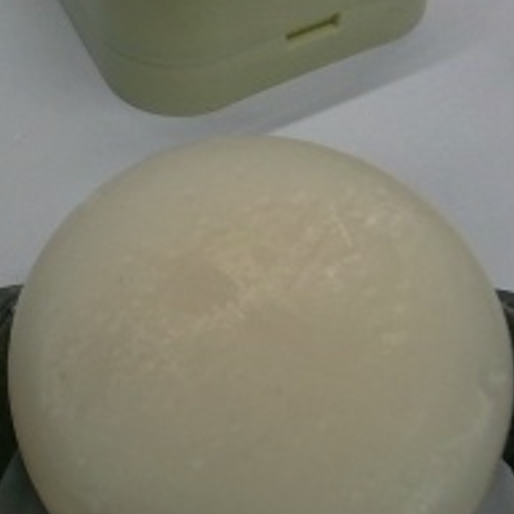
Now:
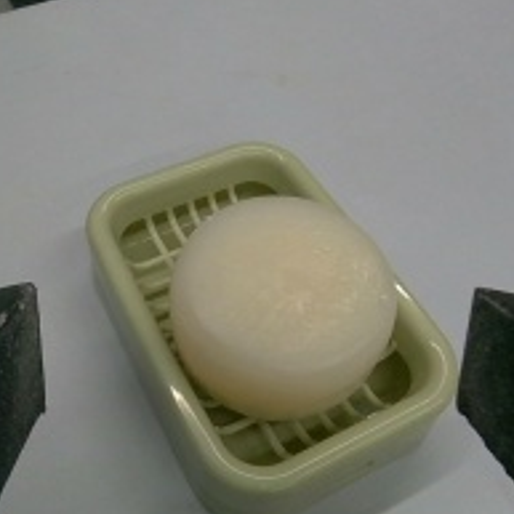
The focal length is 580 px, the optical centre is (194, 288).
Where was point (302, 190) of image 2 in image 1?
out of view
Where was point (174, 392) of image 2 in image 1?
out of view
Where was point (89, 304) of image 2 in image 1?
out of view
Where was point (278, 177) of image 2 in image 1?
out of view
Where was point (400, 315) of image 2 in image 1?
out of view
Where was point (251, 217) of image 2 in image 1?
out of view
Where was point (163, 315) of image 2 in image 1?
out of view
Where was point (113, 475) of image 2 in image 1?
[5, 71]
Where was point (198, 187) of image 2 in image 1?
out of view
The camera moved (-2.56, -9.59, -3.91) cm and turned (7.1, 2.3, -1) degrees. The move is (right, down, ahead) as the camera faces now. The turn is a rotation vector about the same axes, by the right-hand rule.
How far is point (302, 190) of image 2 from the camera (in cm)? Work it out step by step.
Same point in image 1: out of view, so can't triangulate
Estimated depth ≈ 21.2 cm
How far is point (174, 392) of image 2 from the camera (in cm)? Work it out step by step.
Same point in image 1: out of view, so can't triangulate
Estimated depth ≈ 16.6 cm
